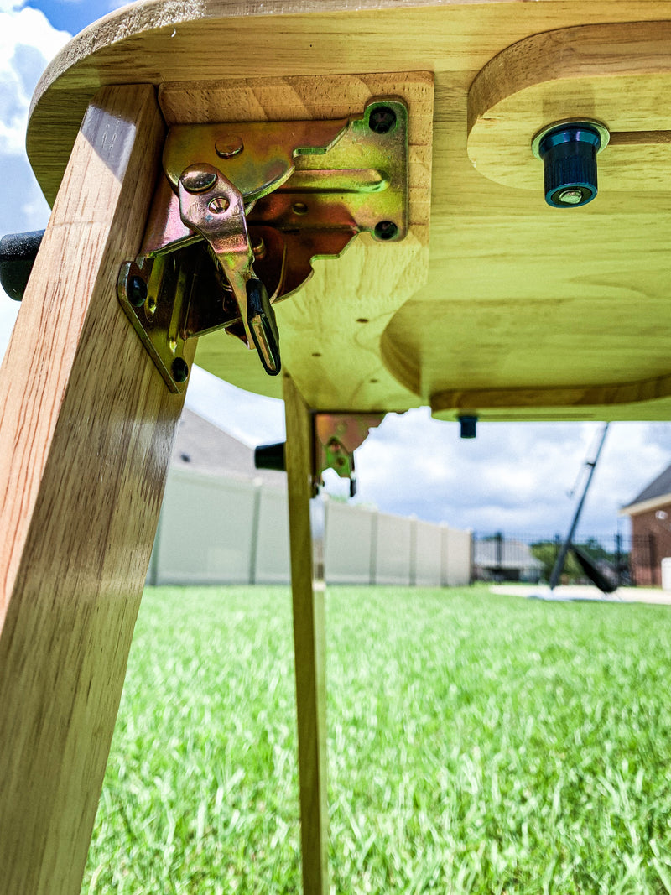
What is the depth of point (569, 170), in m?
0.358
